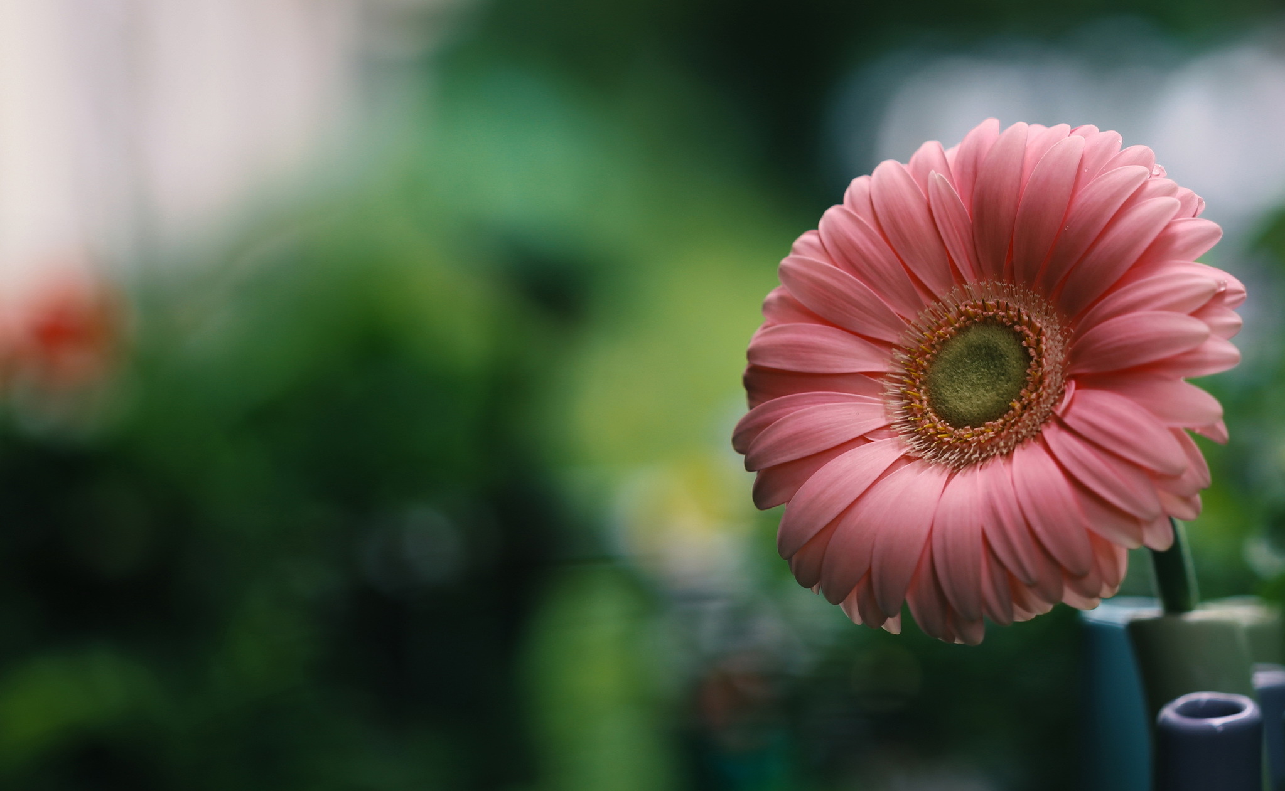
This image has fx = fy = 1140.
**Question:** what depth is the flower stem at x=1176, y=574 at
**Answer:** From the look of it, the flower stem at x=1176, y=574 is 0.220 meters from the camera.

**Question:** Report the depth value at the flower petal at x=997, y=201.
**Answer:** From where the picture was taken, the flower petal at x=997, y=201 is about 0.199 meters away.

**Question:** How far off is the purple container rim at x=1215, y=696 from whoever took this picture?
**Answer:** The purple container rim at x=1215, y=696 is at a depth of 0.217 meters.

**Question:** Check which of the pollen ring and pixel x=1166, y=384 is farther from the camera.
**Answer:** Of the pollen ring and pixel x=1166, y=384, the more distant from the viewpoint is the pollen ring.

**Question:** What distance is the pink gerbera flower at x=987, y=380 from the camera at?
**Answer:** Along the camera's viewing axis, the pink gerbera flower at x=987, y=380 is 0.212 meters out.

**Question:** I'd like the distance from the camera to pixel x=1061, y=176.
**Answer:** The camera is separated from pixel x=1061, y=176 by 0.193 meters.

